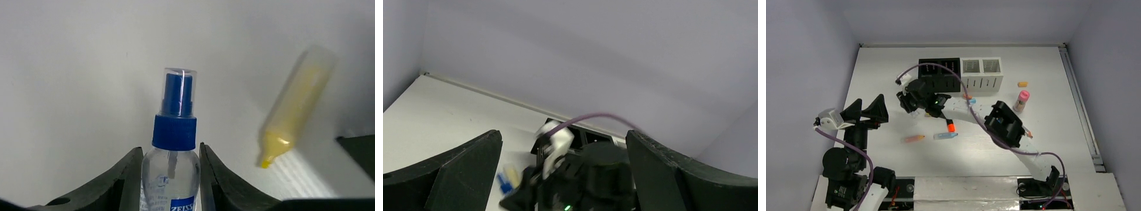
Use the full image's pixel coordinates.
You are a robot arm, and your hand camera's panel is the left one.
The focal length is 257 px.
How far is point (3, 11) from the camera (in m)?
0.248
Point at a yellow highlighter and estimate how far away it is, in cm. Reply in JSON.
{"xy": [293, 107], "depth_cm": 20.1}
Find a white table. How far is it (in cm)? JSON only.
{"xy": [49, 59], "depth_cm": 23.4}
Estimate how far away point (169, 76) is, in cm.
12.2
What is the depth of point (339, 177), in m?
0.195
